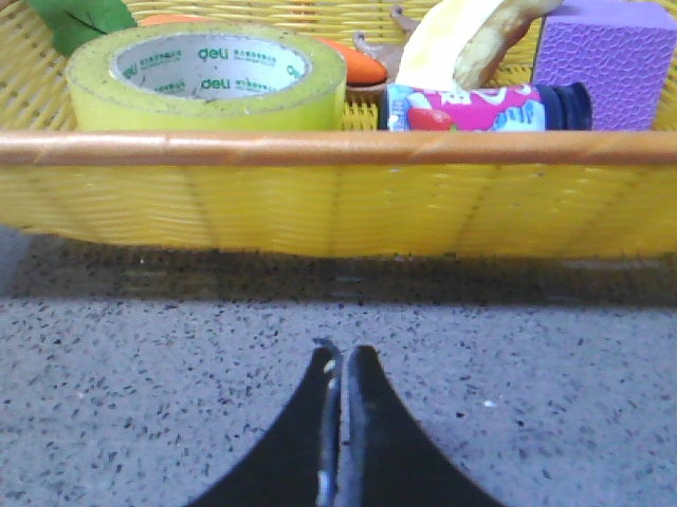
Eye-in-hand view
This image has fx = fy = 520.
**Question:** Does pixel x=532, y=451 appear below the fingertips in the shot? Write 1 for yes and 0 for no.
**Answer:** 1.

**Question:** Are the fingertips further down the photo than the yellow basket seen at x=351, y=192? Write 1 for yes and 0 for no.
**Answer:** 1.

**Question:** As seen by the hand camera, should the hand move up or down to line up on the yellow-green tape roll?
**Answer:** The answer is up.

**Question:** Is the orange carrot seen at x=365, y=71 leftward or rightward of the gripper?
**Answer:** My answer: right.

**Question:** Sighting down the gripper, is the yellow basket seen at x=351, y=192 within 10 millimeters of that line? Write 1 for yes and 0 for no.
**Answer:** 0

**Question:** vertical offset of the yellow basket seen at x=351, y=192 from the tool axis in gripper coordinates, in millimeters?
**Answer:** Shift 31 millimeters up.

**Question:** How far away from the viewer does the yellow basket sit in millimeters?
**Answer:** That's 152 millimeters.

